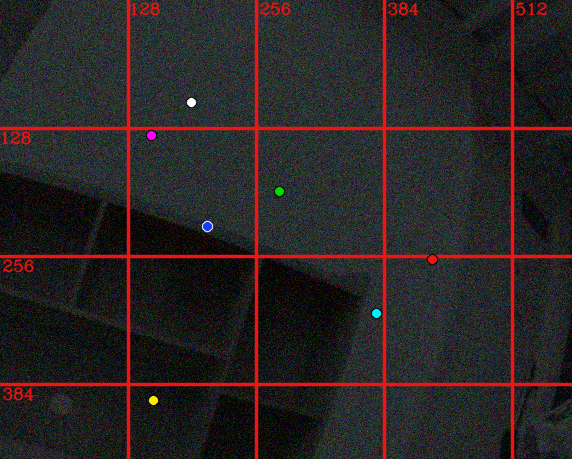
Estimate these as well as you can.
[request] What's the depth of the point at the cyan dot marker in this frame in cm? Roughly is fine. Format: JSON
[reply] {"result_cm": 88}
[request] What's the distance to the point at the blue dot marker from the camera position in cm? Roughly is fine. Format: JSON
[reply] {"result_cm": 59}
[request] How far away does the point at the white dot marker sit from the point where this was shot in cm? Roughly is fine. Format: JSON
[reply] {"result_cm": 78}
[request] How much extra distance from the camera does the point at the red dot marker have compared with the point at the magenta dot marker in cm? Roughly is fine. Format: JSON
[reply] {"result_cm": 30}
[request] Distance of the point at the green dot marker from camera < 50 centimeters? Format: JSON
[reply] {"result": false}
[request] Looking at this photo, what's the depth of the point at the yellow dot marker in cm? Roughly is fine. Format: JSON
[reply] {"result_cm": 57}
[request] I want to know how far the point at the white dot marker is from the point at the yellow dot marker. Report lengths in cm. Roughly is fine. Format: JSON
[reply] {"result_cm": 73}
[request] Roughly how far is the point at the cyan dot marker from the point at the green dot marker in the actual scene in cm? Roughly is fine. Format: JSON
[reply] {"result_cm": 42}
